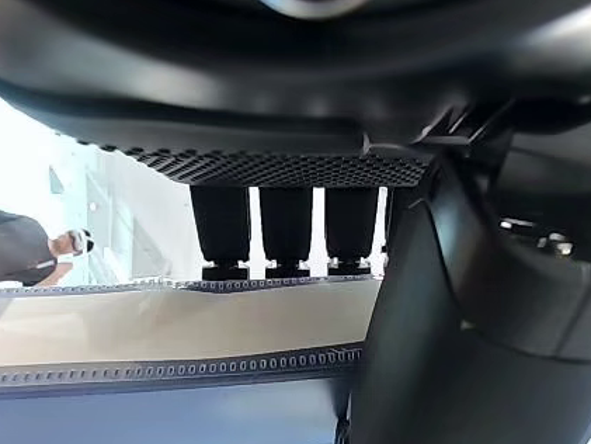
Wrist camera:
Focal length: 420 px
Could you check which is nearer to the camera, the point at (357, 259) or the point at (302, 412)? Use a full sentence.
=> Of the two, the point at (357, 259) and the point at (302, 412), the one nearest the camera is the point at (302, 412).
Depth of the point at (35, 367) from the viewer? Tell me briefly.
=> The point at (35, 367) sits 3.8 inches from the camera.
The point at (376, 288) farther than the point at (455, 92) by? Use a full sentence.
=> The difference in camera distance, the point at (376, 288) minus the point at (455, 92), is 2.4 inches.
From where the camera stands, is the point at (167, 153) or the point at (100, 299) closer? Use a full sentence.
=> Looking at the point at (167, 153) and the point at (100, 299), what sits nearer the lens is the point at (167, 153).
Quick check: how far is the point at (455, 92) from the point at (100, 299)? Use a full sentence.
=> The distance from the point at (455, 92) to the point at (100, 299) is 4.1 inches.
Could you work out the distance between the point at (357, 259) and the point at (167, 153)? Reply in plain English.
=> Straight-line distance, the point at (357, 259) to the point at (167, 153): 3.0 inches.
